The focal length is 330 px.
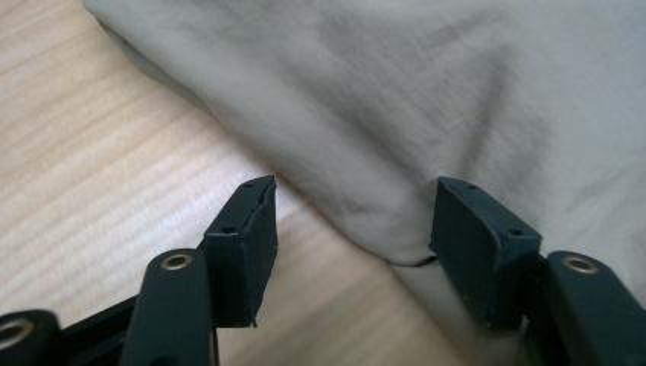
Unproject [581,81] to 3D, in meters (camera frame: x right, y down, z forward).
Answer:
(0.095, -0.038, 0.121)

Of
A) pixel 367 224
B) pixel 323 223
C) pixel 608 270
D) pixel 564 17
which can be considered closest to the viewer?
pixel 608 270

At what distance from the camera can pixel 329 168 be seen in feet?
0.322

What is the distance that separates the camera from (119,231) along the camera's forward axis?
11.4 centimetres

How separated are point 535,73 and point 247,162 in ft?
0.358

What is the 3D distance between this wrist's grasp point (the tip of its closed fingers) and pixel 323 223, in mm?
12

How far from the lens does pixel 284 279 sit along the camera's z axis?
4.27 inches

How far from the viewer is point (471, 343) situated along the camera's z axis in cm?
8.1

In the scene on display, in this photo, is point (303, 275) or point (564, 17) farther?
point (564, 17)

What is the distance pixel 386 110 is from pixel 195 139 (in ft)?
0.238

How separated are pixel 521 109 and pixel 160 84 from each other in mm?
137

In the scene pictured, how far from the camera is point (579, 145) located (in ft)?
0.347

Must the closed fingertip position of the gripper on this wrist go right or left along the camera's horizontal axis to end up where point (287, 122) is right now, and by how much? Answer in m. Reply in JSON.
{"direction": "left", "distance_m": 0.021}

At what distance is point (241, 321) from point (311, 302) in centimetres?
3.8

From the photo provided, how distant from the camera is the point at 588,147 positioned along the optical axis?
0.106m

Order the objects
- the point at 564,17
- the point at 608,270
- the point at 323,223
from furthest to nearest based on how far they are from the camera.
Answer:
the point at 564,17 > the point at 323,223 > the point at 608,270

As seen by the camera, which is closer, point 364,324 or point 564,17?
point 364,324

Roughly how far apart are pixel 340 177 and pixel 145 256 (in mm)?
71

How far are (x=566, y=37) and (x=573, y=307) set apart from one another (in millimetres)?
123

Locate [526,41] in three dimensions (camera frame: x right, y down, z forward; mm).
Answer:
(77, -53, 124)

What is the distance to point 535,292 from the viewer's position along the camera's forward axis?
6.8 cm

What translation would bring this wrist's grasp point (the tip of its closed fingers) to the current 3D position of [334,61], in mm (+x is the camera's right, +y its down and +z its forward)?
(-5, -54, 13)

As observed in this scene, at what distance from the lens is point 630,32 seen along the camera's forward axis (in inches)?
5.35

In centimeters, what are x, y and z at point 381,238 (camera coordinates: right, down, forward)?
(1.7, 1.6, 9.4)

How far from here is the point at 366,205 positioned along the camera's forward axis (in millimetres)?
96

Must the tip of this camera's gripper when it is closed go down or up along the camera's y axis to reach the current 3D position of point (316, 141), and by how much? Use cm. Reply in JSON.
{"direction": "up", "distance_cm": 2.0}

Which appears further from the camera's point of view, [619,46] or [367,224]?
[619,46]
